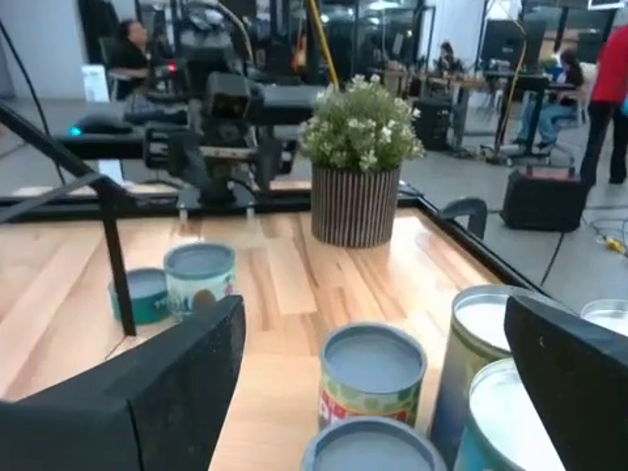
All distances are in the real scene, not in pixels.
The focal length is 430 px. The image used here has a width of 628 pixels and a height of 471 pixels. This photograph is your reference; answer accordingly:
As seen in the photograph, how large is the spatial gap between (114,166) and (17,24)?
4729mm

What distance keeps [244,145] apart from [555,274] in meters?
2.315

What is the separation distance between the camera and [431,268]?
0.573m

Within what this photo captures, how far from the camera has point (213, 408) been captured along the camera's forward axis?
86 millimetres

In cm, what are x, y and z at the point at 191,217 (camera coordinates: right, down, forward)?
(-20.0, -2.9, 71.2)

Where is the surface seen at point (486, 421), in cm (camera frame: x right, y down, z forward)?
(6.3, 6.8, 15.0)

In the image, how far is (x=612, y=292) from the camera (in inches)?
83.01

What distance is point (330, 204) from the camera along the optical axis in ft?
1.992

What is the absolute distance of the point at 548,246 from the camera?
257.8 cm

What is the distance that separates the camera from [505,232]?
2.777 m

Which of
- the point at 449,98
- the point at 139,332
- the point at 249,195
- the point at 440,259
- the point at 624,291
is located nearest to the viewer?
the point at 139,332

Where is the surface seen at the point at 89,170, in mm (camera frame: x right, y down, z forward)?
(-338, -98, 663)

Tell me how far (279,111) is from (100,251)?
1.905 feet

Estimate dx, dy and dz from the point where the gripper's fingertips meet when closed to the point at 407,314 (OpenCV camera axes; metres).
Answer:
(0.087, 0.069, 0.361)

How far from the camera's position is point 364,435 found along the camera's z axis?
200mm

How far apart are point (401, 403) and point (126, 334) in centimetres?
30.2

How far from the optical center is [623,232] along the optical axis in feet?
9.188

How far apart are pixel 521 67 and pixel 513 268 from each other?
394.3cm

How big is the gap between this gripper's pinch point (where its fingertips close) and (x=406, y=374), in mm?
147

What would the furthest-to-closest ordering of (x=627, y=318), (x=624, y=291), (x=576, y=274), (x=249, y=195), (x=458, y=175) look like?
1. (x=458, y=175)
2. (x=576, y=274)
3. (x=624, y=291)
4. (x=249, y=195)
5. (x=627, y=318)

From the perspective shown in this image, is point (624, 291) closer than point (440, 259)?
No

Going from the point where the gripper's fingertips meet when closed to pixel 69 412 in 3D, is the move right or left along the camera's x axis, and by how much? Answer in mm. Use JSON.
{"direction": "left", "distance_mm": 45}

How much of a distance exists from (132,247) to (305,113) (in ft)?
1.898

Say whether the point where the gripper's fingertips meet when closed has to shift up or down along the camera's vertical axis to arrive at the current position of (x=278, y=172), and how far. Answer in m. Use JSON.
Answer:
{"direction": "up", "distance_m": 0.101}

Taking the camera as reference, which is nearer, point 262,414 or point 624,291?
point 262,414

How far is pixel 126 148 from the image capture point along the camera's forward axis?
940mm

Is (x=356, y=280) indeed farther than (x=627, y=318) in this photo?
Yes
